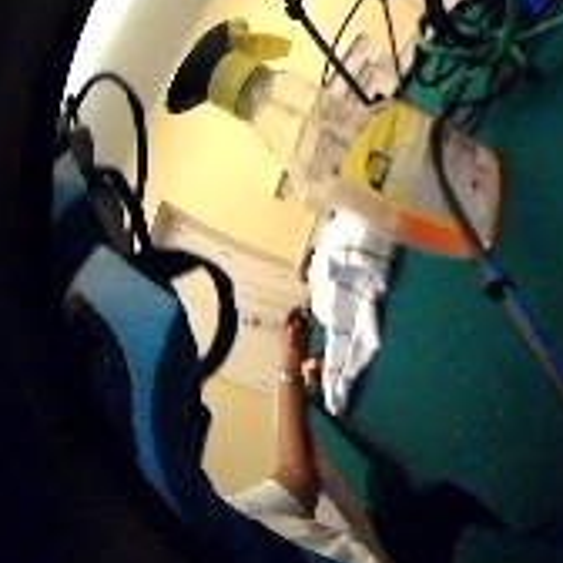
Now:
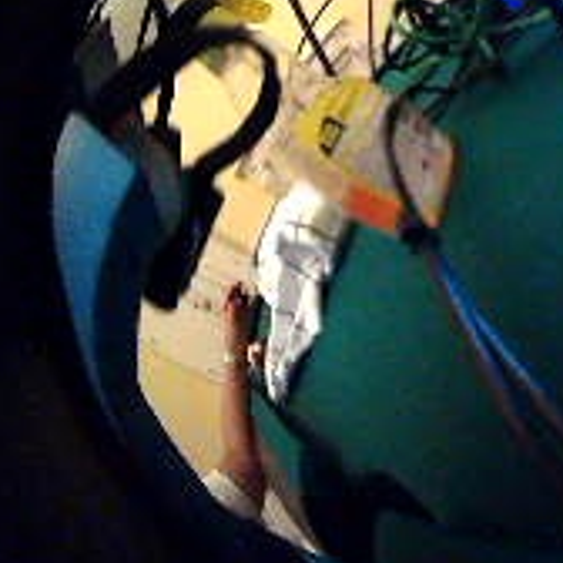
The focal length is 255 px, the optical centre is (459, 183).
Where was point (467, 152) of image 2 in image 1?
[510, 161]
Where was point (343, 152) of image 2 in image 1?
[393, 184]
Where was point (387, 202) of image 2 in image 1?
[443, 229]
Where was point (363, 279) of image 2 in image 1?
[417, 293]
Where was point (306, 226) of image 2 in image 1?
[356, 248]
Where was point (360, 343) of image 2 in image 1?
[420, 357]
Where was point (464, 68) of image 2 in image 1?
[495, 77]
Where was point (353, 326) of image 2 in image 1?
[411, 340]
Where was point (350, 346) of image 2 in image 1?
[409, 360]
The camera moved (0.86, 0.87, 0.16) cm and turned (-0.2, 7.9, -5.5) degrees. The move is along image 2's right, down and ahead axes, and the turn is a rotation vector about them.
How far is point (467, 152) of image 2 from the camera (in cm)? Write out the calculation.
In image 1: (510, 161)
Lens distortion: small
Corrected for the turn = (510, 161) rotated by (0.2, -7.9, 5.5) degrees = (476, 164)
Disparity in y = 164 - 152 = 12 px
Pixels from centre = 164 - 183 = -19 px
Depth = (focal length * move down - pixels from centre * move ahead) / disparity = (255 * 0.87 - (-19) * 0.16) / 12 = (221.85 - (-3.04)) / 12 = 224.89 / 12 = 18.7 cm
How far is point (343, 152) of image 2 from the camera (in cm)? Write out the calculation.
In image 1: (393, 184)
Lens distortion: too large to triangulate
Depth by eye ≈ 13.1 cm
